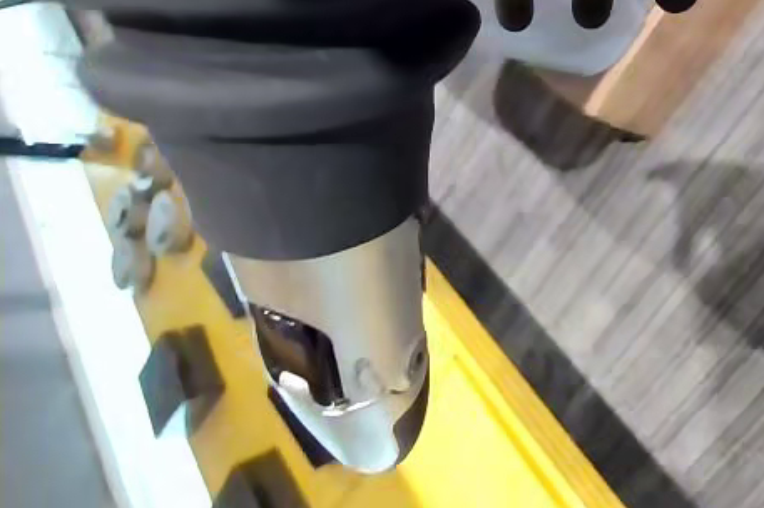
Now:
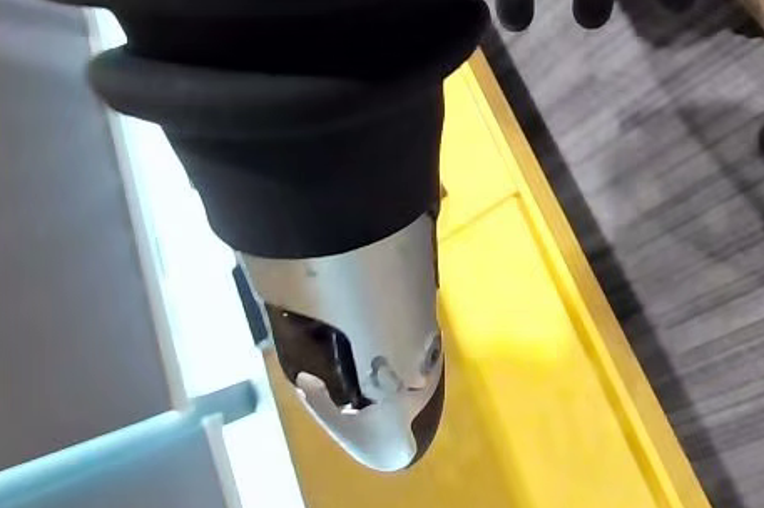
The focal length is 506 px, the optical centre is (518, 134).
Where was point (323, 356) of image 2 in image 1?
on the gripper
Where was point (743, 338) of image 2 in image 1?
[736, 437]
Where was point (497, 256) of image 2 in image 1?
[450, 430]
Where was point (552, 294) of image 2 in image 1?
[508, 457]
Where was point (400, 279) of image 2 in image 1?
on the gripper
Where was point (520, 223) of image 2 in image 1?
[462, 388]
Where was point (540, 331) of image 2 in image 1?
[507, 502]
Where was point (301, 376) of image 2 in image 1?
on the gripper
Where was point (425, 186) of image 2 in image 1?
on the gripper
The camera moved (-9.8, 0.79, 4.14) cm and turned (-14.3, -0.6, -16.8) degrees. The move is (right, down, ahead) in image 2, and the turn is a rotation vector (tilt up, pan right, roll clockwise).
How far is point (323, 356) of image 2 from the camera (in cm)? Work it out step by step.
Match in image 1: it moves with the camera, so can't triangulate
Depth ≈ 6.5 cm
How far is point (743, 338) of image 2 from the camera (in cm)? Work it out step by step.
Match in image 1: (736, 437)
Lens distortion: small
With the camera's turn undone = (736, 437) rotated by (14.3, 0.6, 16.8) degrees = (647, 330)
Parallax in x = 647 - 743 = -96 px
Pixels from centre = 647 - 518 = 129 px
Depth = (focal length × move right - pixels from centre × move ahead) / parallax = (506 × (-9.8) - 129 × 4.14) / (-96) = (-4958.8 - 534.06) / (-96) = -5492.86 / (-96) = 57.2 cm
